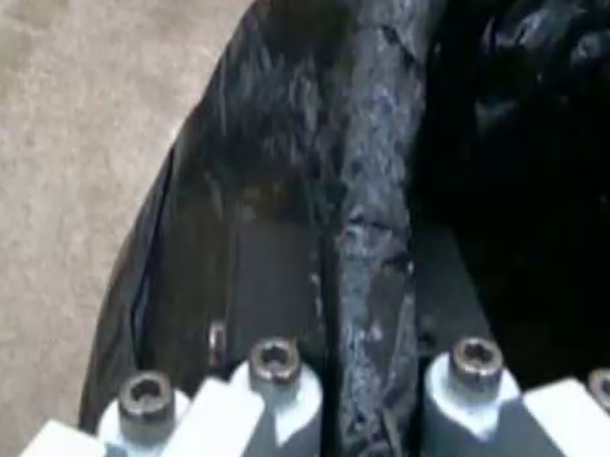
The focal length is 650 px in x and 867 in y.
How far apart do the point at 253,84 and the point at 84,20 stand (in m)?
0.593

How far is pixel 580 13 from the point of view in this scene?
6.71 inches

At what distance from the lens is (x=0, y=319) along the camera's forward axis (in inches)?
18.01

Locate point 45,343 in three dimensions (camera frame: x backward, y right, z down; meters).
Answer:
(-0.462, -0.189, 0.063)

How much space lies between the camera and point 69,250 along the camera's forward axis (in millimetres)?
510

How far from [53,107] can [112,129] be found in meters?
0.056

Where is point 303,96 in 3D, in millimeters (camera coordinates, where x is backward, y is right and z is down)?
(-123, 0, -19)

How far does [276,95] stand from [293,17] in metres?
0.013

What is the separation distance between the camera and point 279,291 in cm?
10.4

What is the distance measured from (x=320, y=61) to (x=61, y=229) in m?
0.445

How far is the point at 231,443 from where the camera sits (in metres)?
0.078

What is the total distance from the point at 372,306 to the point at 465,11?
0.271ft

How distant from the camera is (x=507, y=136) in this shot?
7.24 inches

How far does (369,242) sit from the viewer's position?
0.337 feet

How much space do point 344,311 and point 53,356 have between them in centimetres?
41.1

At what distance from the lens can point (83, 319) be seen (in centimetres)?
48.3

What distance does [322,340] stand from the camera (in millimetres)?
98

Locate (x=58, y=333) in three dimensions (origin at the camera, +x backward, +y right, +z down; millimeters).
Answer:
(-470, -182, 58)
